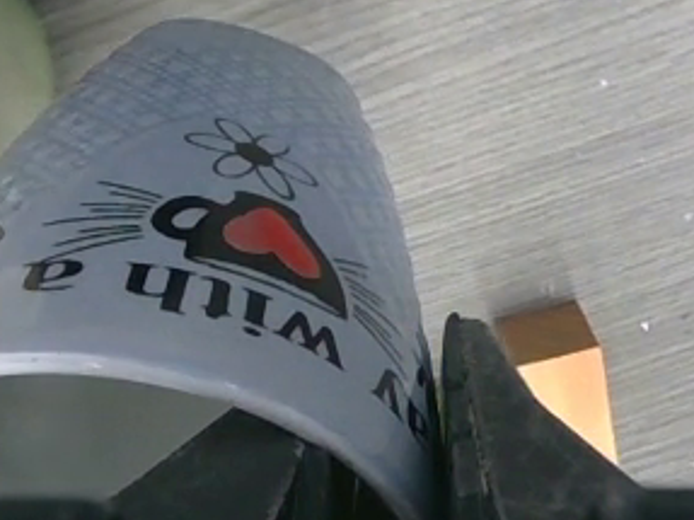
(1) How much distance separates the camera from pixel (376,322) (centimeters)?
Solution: Estimated at 11 centimeters.
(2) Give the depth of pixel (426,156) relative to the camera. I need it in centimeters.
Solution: That's 28 centimeters.
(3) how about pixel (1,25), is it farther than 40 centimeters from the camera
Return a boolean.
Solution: False
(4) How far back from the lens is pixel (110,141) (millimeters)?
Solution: Its depth is about 121 millimeters.
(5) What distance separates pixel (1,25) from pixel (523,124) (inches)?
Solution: I get 5 inches.
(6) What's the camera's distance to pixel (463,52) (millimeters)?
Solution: It's about 263 millimeters away.
